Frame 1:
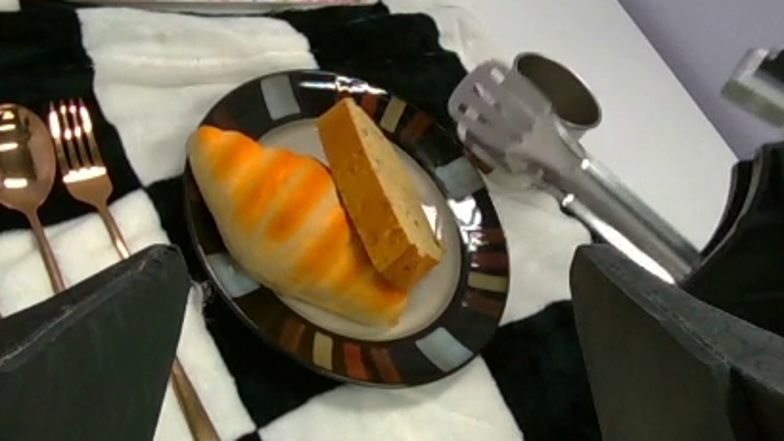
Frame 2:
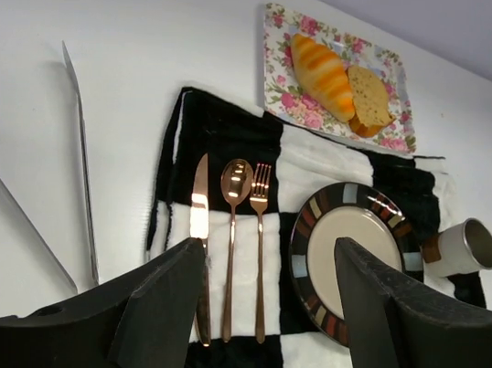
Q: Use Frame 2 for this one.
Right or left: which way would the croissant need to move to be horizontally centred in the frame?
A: Left.
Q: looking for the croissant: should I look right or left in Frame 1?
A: Left.
